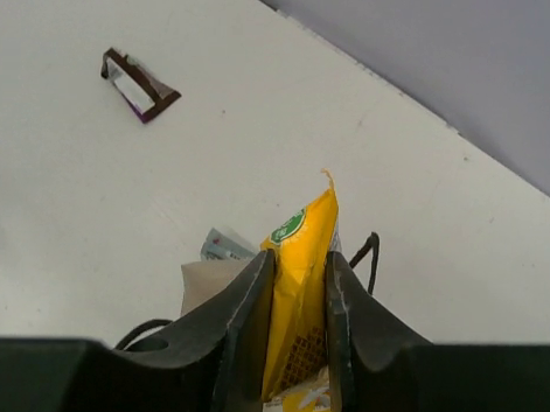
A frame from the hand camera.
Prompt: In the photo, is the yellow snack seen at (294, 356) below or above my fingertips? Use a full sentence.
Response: The yellow snack seen at (294, 356) appears below the fingertips in the photo.

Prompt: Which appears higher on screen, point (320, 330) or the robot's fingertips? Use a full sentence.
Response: In the shot, the robot's fingertips appear higher than point (320, 330).

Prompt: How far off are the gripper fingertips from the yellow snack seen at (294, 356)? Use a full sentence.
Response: The gap between the jaw tips and the yellow snack seen at (294, 356) is about 0.033 m.

